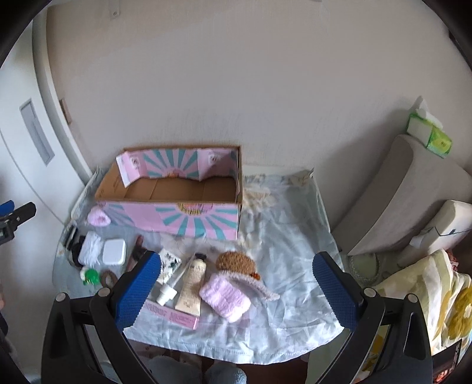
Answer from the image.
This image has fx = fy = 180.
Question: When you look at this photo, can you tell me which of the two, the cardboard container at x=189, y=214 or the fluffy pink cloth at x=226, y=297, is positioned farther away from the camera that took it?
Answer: The more distant is the cardboard container.

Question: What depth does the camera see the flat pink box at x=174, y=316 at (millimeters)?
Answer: 234 mm or so.

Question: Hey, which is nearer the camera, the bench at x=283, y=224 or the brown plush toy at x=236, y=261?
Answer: The brown plush toy, it seems.

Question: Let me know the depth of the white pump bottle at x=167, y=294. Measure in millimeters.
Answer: I'd estimate 252 mm.

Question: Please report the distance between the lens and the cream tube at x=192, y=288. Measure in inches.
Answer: It's roughly 10.4 in from the lens.

